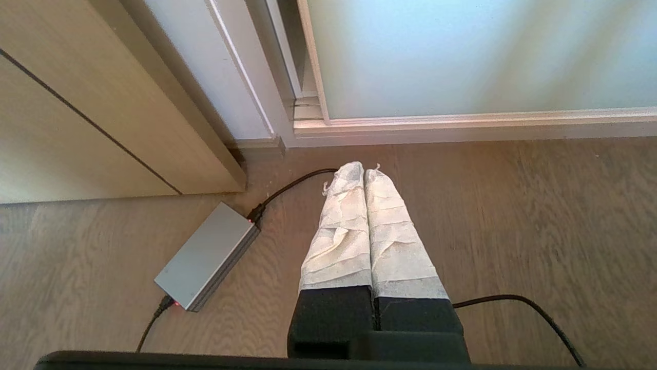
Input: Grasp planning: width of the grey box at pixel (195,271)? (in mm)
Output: Maybe 110 millimetres.
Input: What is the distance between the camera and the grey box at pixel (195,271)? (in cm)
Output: I'd say 66.7 centimetres.
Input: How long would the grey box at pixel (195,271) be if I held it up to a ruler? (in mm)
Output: around 204 millimetres
